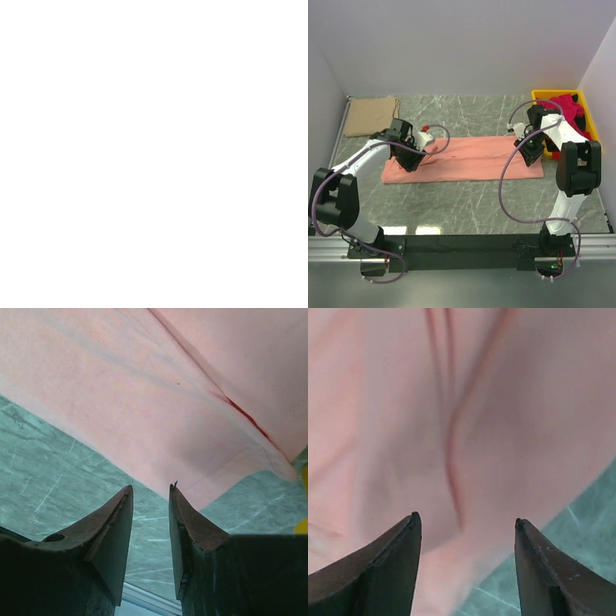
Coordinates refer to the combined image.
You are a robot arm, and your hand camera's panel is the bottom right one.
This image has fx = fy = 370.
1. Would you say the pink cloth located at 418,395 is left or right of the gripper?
left
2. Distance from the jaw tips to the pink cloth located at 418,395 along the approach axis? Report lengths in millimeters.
71
